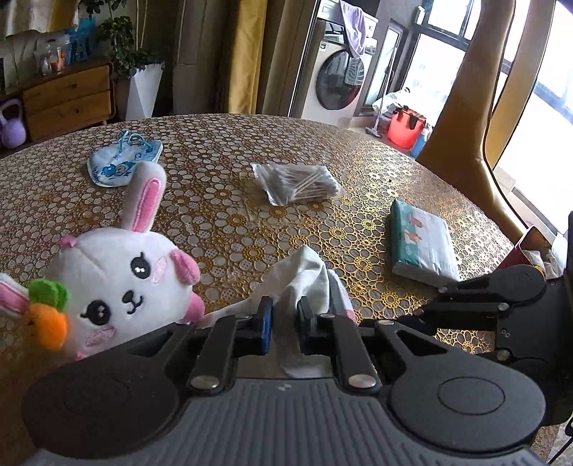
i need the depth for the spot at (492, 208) 0.583 m
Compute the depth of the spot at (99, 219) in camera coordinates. 0.234 m
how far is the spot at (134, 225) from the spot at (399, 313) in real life 0.227 m
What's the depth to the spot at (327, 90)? 1.608 m
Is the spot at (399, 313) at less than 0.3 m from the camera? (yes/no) yes
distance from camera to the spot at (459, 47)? 1.548 m
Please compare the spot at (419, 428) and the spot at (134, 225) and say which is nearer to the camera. the spot at (419, 428)
